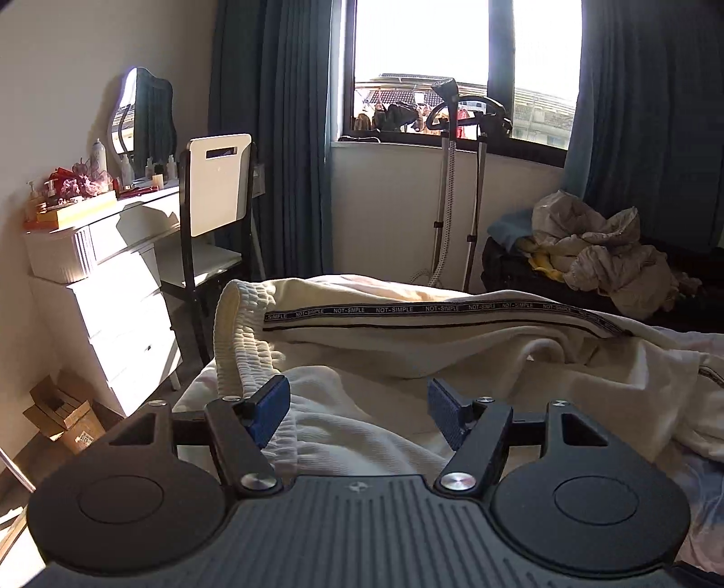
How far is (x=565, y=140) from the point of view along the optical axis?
4.571 ft

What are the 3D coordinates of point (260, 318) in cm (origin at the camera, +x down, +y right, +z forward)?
(1.8, -11.4, 38.3)

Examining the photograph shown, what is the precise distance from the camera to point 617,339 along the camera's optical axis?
0.389m

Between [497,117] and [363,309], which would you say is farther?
[497,117]

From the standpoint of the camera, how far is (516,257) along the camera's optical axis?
128.2cm

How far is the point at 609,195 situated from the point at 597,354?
140.5cm

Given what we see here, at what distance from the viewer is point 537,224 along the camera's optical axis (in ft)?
4.063

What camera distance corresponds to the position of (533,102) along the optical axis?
1376 millimetres

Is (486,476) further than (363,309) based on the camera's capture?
No

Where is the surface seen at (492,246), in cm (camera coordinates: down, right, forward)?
(-24.3, 58.4, 138.7)

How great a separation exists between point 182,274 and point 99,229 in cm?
47.0

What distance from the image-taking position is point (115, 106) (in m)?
0.930

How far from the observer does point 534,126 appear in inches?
56.50

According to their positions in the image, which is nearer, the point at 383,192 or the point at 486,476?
the point at 486,476

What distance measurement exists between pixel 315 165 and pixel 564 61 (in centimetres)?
147.4

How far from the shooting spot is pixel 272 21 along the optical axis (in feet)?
4.142

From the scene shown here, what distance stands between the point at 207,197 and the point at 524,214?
132.1 cm
